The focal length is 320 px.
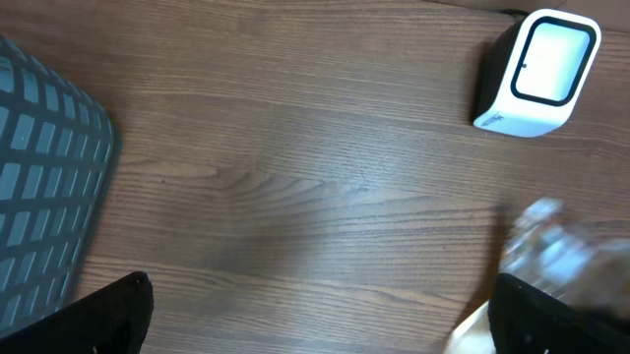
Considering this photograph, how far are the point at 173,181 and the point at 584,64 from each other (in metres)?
0.483

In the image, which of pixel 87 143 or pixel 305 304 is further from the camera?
pixel 305 304

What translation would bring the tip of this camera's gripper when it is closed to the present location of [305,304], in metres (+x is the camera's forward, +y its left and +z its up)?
(0.295, 0.013, -0.120)

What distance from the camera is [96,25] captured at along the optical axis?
400mm

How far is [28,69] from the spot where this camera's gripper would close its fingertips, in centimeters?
27.9

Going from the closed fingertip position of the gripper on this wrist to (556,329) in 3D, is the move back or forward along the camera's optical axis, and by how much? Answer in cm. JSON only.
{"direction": "back", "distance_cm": 3.1}

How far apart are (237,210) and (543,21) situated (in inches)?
15.71

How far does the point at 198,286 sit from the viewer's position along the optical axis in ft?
1.268

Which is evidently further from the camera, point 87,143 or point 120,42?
point 120,42

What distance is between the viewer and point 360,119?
1.334ft

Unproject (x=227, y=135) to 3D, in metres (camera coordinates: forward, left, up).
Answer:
(0.399, 0.111, 0.054)

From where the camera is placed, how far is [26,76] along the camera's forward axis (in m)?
0.230

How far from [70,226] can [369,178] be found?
328 mm

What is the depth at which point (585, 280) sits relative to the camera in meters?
0.406

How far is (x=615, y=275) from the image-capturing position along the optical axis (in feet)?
1.338

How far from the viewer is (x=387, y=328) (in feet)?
1.290

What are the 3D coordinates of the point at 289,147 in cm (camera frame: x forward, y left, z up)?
(40.1, 3.4, 4.0)

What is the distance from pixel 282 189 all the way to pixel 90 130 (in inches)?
8.19

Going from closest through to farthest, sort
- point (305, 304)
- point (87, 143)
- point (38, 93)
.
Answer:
point (38, 93), point (87, 143), point (305, 304)

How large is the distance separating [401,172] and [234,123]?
8.59 inches

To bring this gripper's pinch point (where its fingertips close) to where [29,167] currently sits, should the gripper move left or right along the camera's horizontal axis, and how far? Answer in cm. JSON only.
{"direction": "left", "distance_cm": 21.9}

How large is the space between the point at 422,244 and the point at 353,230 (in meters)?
0.089

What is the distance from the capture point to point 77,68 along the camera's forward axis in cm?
39.6

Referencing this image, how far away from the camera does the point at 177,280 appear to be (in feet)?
1.265

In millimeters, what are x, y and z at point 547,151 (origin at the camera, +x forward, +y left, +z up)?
(413, -301, 35)

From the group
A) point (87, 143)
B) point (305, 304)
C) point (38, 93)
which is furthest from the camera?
point (305, 304)

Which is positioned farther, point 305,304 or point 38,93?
point 305,304
